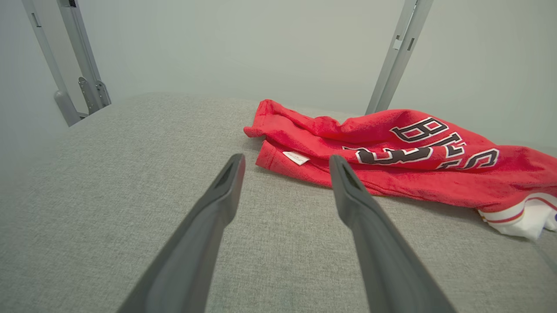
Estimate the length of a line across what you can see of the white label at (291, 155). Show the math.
True span ≈ 2.9 cm
Opposite edges: (283, 152), (305, 162)
Span in pixels = √((305 - 283)² + (162 - 152)²) = 24 px
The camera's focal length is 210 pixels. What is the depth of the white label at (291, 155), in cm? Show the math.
Distance from the camera = focal length · true span / span in pixels = 210 · 2.9 / 24 = 25.4 cm
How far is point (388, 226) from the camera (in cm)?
6.9
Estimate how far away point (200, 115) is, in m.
0.36
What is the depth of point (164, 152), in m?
0.27
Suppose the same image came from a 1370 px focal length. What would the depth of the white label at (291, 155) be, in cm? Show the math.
Distance from the camera = focal length · true span / span in pixels = 1370 · 2.9 / 24 = 165.5 cm
